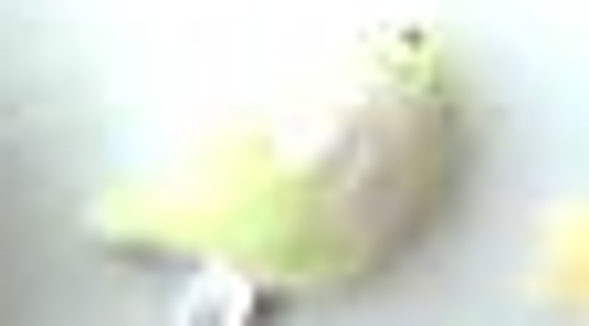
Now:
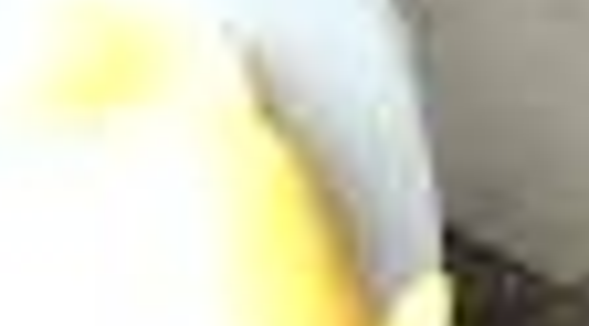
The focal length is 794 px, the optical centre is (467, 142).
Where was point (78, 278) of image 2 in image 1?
out of view
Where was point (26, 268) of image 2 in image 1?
out of view
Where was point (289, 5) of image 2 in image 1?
out of view
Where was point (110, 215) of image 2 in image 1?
out of view
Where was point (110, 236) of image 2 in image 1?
out of view
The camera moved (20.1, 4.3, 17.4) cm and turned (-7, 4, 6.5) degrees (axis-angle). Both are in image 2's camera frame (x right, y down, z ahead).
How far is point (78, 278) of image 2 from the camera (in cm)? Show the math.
In image 1: out of view, so can't triangulate
Depth ≈ 30.9 cm
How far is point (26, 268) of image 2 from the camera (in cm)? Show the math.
In image 1: out of view, so can't triangulate
Depth ≈ 29.9 cm
